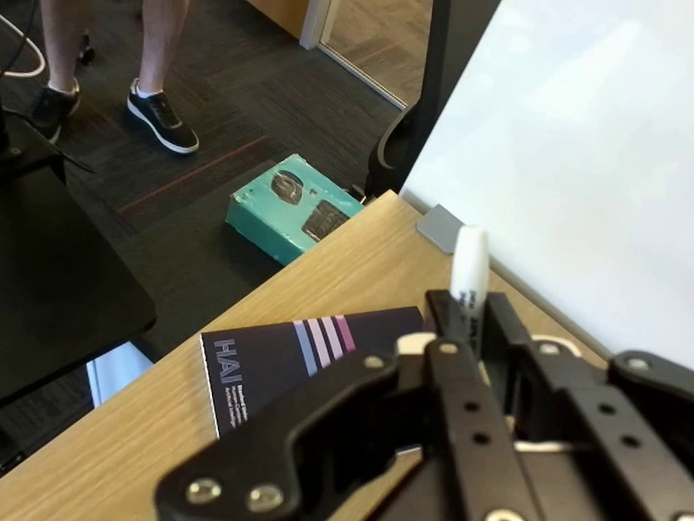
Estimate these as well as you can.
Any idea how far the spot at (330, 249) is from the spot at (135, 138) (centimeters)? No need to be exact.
133 centimeters
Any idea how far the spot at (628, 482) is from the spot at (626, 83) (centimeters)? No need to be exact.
47 centimeters
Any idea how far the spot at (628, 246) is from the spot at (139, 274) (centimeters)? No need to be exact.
60 centimeters
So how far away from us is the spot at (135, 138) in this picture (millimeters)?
1667 millimeters
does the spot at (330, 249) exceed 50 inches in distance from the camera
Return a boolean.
False
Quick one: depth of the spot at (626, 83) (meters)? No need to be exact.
0.45 meters
